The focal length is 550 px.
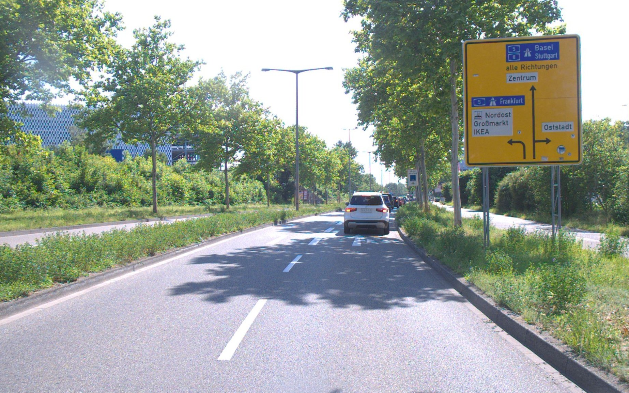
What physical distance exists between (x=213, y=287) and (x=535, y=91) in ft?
29.3

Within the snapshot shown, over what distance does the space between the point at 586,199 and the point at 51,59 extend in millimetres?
26411

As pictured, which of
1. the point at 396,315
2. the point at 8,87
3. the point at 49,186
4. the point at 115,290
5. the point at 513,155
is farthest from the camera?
the point at 49,186

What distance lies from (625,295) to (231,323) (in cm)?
534

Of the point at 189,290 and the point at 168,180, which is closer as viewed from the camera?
the point at 189,290

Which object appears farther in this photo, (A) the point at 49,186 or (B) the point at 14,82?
(A) the point at 49,186

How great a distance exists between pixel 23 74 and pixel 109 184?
34765mm

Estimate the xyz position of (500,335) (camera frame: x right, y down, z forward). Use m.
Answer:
(2.11, 1.50, 6.22)

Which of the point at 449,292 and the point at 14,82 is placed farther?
the point at 14,82

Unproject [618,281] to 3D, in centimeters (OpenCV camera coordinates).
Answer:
(480, 128, 863)

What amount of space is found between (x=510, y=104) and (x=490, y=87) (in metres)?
0.65

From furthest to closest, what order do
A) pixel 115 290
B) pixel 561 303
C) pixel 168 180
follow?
1. pixel 168 180
2. pixel 115 290
3. pixel 561 303

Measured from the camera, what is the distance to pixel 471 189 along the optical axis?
221 ft

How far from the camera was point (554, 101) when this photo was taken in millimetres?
13734

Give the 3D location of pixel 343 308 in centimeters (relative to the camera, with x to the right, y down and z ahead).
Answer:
(40, 148, 766)

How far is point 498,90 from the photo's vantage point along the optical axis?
13967mm

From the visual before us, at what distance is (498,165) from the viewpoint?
14.0 meters

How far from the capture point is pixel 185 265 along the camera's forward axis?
1212cm

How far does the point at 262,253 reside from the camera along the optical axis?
14741 mm

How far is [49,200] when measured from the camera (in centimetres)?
4349

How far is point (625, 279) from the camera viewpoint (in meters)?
8.90

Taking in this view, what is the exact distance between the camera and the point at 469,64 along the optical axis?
14079 millimetres

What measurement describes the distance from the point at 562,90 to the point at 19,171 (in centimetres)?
4468
